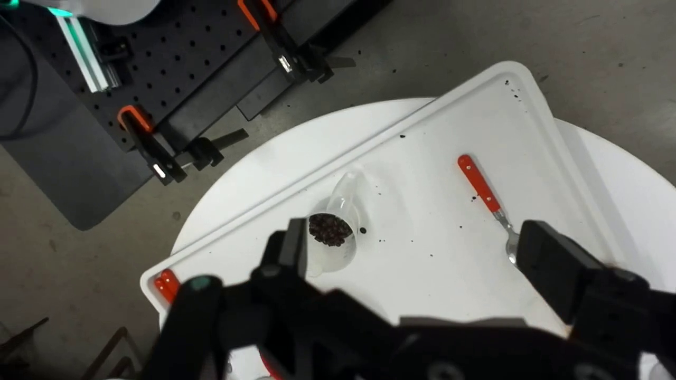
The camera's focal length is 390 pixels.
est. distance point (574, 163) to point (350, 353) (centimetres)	49.7
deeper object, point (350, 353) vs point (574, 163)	point (574, 163)
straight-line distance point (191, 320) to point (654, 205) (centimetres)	60.9
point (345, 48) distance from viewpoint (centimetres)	116.9
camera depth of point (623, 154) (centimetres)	48.9
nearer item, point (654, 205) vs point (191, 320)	point (191, 320)
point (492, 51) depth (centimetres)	110.3
